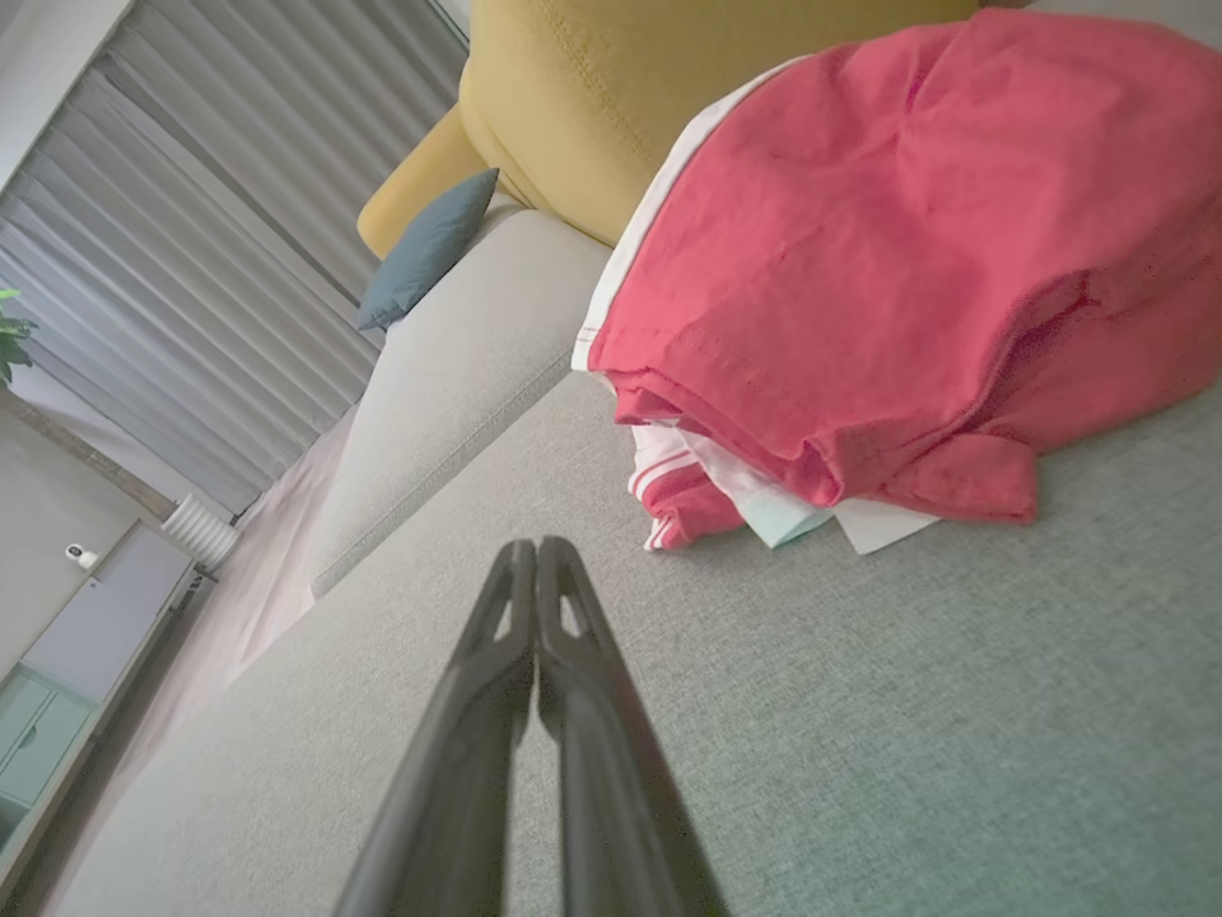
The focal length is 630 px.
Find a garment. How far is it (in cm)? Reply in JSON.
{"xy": [924, 266], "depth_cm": 17.6}
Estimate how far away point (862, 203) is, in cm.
19.3
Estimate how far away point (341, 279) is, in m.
3.697
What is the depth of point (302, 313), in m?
3.743
